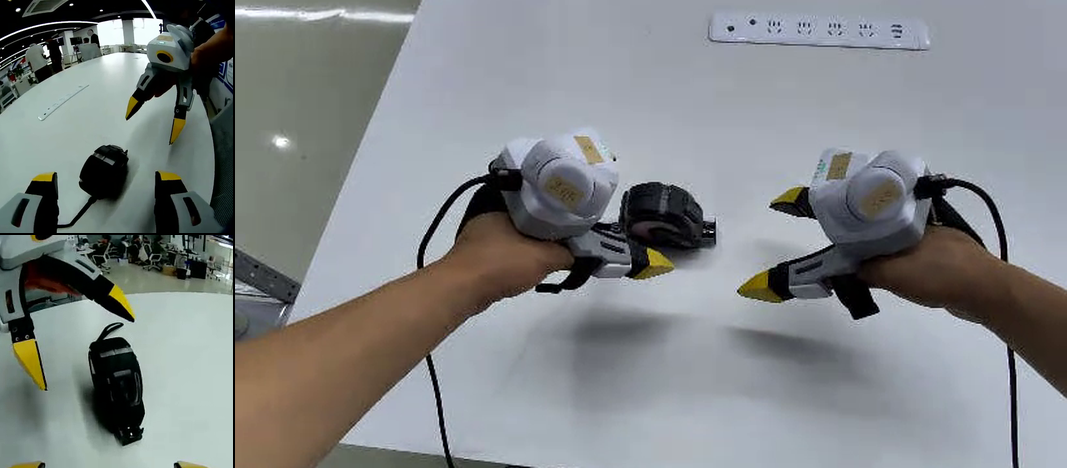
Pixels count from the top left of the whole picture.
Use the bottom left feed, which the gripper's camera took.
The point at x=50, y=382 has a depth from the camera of 25 centimetres.
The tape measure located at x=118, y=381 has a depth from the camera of 16 centimetres.
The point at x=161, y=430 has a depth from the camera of 19 centimetres.
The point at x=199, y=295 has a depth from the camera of 61 centimetres.
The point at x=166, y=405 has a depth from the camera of 22 centimetres.
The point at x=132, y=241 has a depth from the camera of 512 centimetres.
